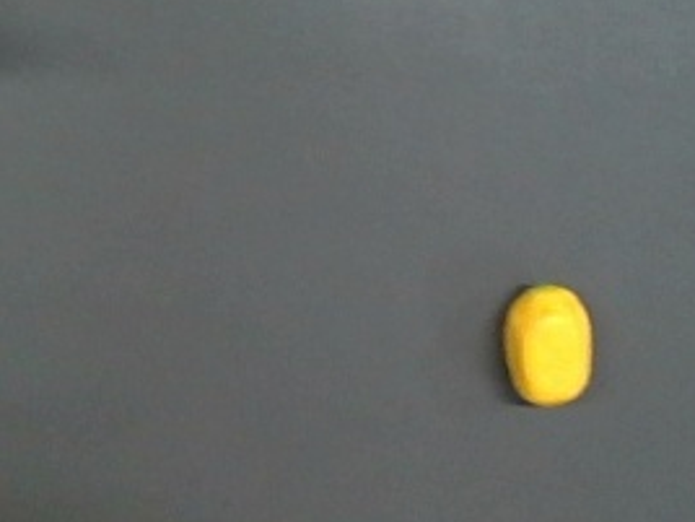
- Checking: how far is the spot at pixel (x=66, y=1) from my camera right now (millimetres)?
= 602
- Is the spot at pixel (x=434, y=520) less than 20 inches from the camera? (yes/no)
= no
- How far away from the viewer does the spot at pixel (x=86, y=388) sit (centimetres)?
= 64.1
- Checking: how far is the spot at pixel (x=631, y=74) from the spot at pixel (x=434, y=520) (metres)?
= 0.324
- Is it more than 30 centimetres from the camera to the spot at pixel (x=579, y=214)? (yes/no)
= yes
